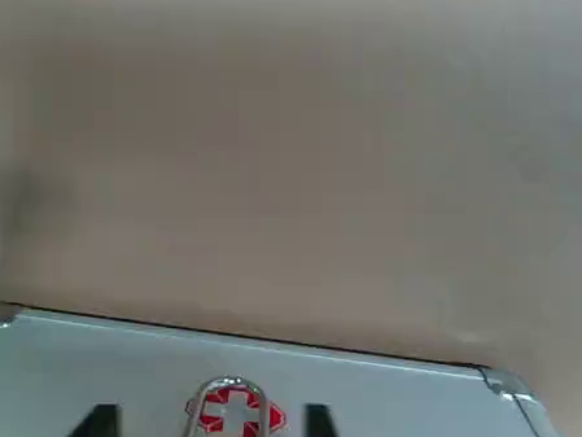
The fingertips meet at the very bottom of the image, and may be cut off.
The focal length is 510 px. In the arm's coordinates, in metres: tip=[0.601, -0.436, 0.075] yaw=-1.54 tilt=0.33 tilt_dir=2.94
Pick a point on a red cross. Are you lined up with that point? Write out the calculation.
Red cross: pixel (232, 416)
Where the gripper would land: (214, 425)
Error right in the picture ≈ 0.005 m
Error up in the picture ≈ -0.005 m
Picture right, in the arm's axes = (cos(yaw), sin(yaw)) = (cos(-1.54), sin(-1.54)) = (0.031, -1.000)
Picture up, in the arm's axes = (-sin(yaw), cos(yaw)) = (1.000, 0.031)
Move = error right × picture right + error up × picture up = 0.005 × (0.031, -1.000) + (-0.005) × (1.000, 0.031) = (-0.005, -0.005) m
Target = tip + move = (0.601, -0.436) + (-0.005, -0.005) = (0.596, -0.441) m
Length of the move = √((-0.005)² + (-0.005)²) = 0.007 m
Lined up (within 0.02 m)? 0.007 < 0.02, so yes
